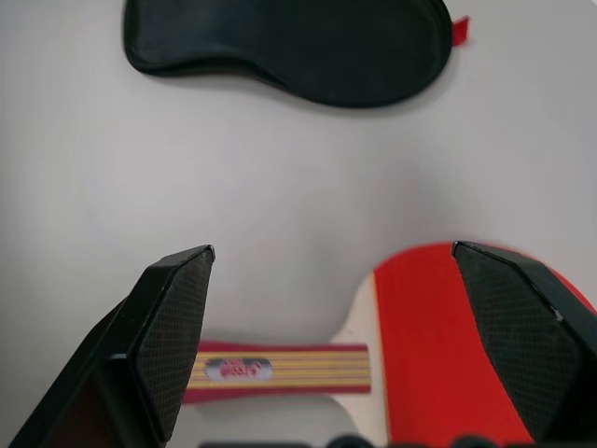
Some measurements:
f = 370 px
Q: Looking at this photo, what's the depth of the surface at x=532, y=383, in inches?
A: That's 2.8 in.
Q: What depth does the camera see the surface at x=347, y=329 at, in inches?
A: I'd say 8.9 in.
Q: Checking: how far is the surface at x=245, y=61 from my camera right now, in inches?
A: I'd say 11.1 in.
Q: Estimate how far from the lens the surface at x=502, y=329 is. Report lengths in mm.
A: It's 81 mm away.
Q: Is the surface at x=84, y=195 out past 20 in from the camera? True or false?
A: False
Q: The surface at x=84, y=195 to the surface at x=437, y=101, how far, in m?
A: approx 0.277 m
